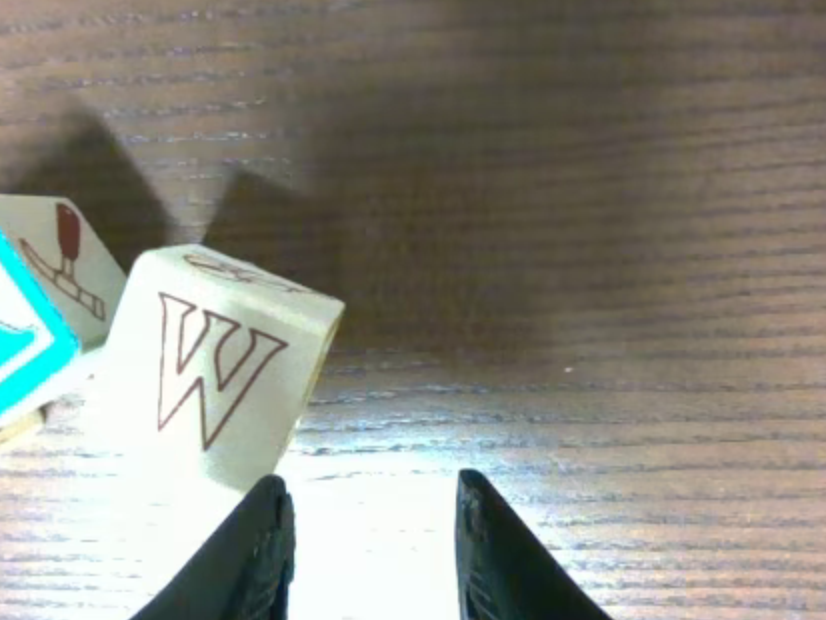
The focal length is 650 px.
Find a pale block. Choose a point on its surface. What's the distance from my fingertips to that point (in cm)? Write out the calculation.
Where the fingertips would meet: pixel (358, 529), depth: about 9.5 cm
Pale block: pixel (221, 335), depth: about 9.6 cm
Ahead = object depth - fingertip depth = 9.6 - 9.5 = 0.1 cm
Right of the fingertips: about -2.0 cm
Down from the fingertips: about -2.8 cm
Distance = sqrt(ahead^2 + right^2 + down^2) = sqrt(0.1^2 + (-2.0)^2 + (-2.8)^2) = 3.4 cm
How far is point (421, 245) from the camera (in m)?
0.12
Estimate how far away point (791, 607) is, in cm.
12.5
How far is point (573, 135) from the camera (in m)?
0.12
